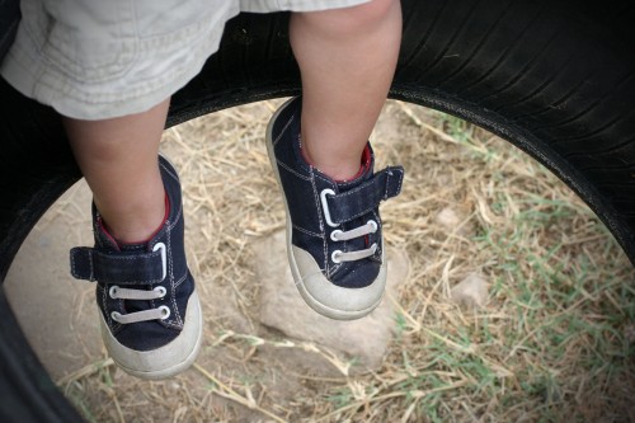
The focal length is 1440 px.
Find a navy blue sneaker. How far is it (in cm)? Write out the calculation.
Position in the image: (145, 292)
Edges: (153, 376), (160, 158)
Size in the image = sqrt((160 - 153)**2 + (376 - 158)**2) = 218 px
Actual size ~ 13.0 cm
Depth = focal length * actual size / size in the image = 1440 * 13.0 / 218 = 85.9 cm
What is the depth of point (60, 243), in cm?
107.3
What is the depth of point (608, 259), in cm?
109.1
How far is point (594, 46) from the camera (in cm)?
88.8
